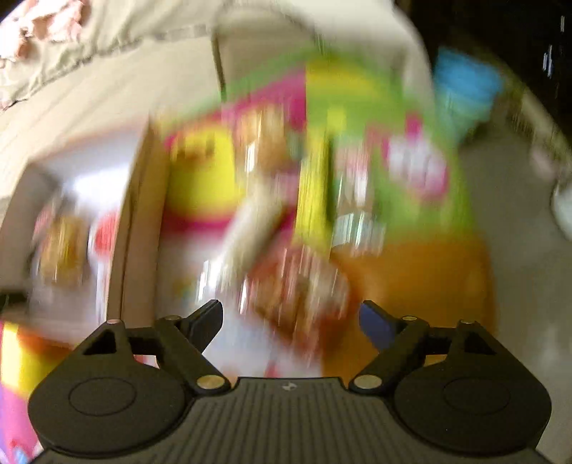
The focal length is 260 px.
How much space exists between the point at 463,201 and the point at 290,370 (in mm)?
220

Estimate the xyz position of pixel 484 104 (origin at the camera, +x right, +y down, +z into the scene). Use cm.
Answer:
(63.2, -45.3, 61.0)

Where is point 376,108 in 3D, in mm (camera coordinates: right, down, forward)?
(96, -154, 267)

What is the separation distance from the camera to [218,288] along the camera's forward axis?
0.188m

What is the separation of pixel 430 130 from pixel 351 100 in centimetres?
9.8

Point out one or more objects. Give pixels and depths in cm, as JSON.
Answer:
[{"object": "box", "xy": [122, 221], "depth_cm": 16.4}, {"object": "red snack bag", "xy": [297, 282], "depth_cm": 18.0}, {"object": "blue bucket", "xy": [465, 89], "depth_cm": 60.3}, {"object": "pale bar", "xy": [247, 228], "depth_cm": 20.0}, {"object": "yellow pack", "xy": [315, 193], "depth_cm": 21.7}]

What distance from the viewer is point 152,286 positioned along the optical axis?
0.201 m

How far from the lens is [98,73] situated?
462mm

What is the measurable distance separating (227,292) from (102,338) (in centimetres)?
12.4

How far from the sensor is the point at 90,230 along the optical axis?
0.697 feet

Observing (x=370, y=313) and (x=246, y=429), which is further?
(x=370, y=313)

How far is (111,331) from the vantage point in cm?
7.0

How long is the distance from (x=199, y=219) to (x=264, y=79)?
200 mm

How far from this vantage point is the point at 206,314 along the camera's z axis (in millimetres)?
101

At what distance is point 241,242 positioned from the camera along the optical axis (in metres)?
0.196

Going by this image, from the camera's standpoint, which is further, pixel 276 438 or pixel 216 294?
pixel 216 294

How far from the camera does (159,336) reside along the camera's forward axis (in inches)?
2.95

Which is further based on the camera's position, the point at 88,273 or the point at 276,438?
the point at 88,273
